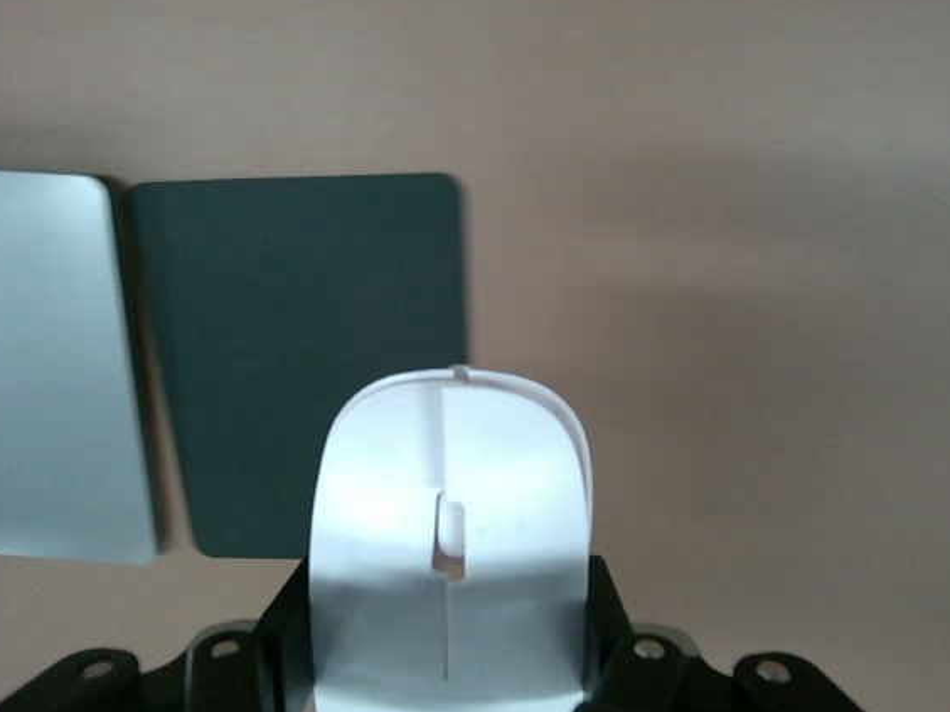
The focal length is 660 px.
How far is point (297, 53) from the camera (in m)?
0.286
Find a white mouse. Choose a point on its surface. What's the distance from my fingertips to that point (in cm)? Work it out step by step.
Where the fingertips would meet: at (452, 607), depth ≈ 16.4 cm
White mouse: at (448, 537), depth ≈ 13.4 cm
Forward = object depth − fingertip depth = 13.4 − 16.4 = -3.0 cm
Right of the fingertips ≈ 0.1 cm
Down from the fingertips ≈ -2.6 cm
Distance = √(forward² + right² + down²) = √((-3.0)² + 0.1² + (-2.6)²) = 4.0 cm
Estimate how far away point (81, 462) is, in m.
0.345
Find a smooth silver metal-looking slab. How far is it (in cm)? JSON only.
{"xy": [48, 467], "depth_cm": 34.7}
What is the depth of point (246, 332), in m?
0.325
